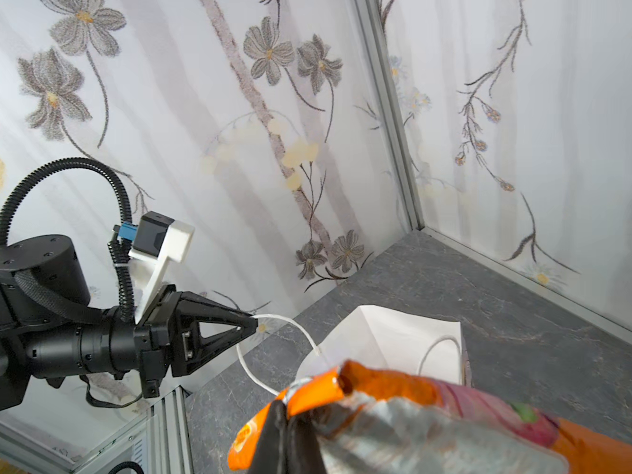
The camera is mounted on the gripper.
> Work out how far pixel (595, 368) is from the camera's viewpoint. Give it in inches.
20.5 inches
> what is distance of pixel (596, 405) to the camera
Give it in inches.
19.2 inches
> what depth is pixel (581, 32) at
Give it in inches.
16.1 inches
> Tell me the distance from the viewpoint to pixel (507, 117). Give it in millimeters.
542 millimeters
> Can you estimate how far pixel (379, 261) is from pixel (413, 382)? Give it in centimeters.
75.1 centimeters
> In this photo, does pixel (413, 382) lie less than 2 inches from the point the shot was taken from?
no
